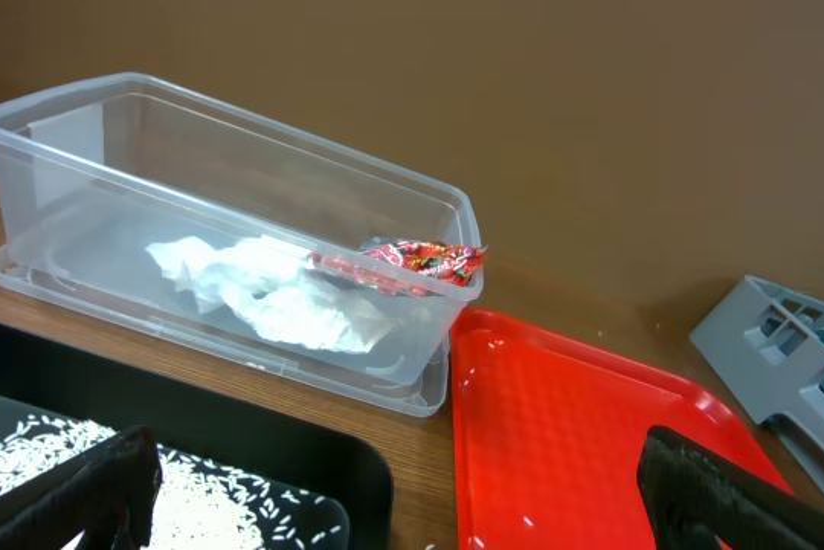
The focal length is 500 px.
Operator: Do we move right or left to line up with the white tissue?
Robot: left
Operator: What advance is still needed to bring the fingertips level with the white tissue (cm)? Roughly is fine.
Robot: ~21 cm
